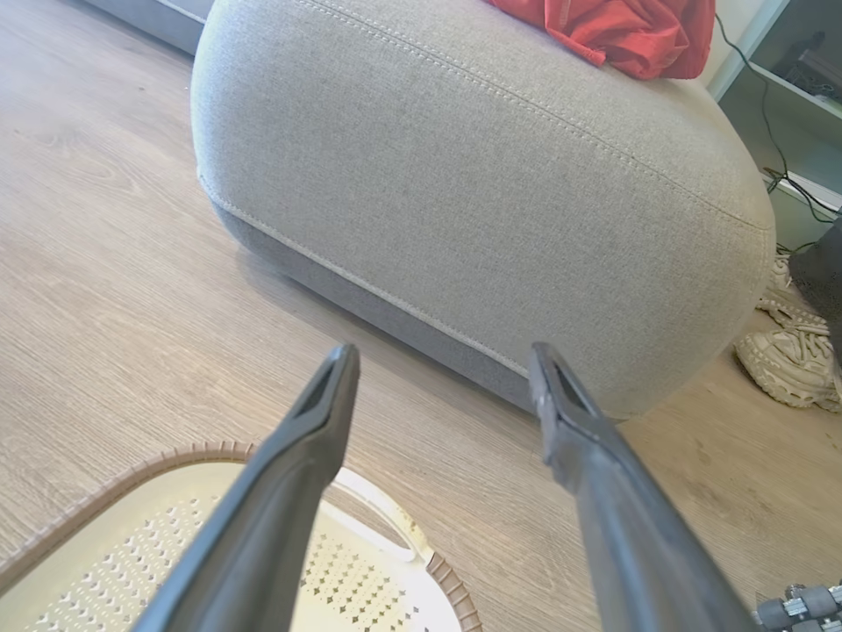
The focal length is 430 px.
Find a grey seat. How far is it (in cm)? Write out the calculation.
Location: (469, 193)
Opposite edges: (191, 88), (755, 298)
Size in the image = √((755 - 191)² + (298 - 88)²) = 602 px
Physical size ≈ 54.5 cm
Distance = focal length · physical size / size in the image = 430 · 54.5 / 602 = 38.9 cm
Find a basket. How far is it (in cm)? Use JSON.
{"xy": [119, 544], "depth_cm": 23.5}
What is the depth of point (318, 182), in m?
0.396
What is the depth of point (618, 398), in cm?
42.0
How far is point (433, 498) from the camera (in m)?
0.438
